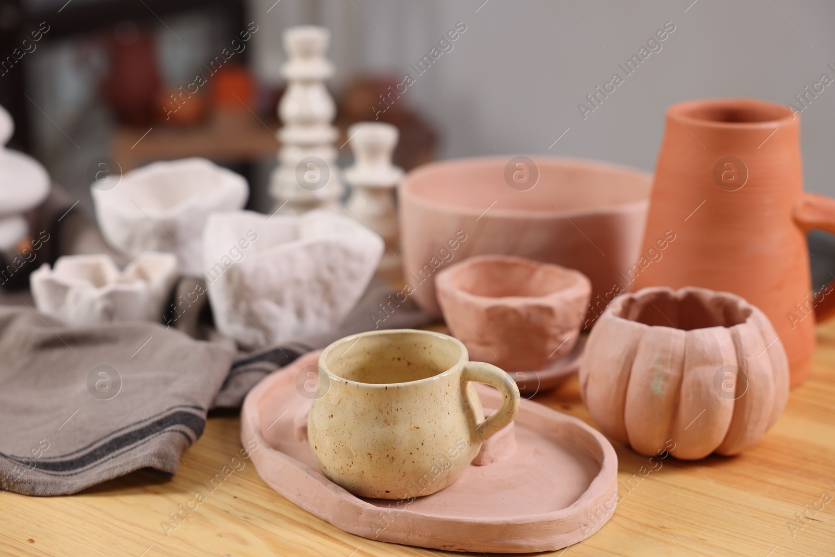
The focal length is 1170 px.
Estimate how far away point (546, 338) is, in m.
0.800
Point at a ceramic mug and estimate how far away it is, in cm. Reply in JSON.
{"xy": [403, 413], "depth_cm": 66.6}
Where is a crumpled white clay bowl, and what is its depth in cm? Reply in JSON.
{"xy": [285, 272], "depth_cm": 83.6}
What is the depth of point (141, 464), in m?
0.708
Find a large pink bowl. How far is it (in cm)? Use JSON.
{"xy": [524, 221], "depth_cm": 87.8}
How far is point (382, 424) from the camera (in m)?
0.666
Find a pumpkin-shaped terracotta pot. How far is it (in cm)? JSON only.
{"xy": [684, 372], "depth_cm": 70.6}
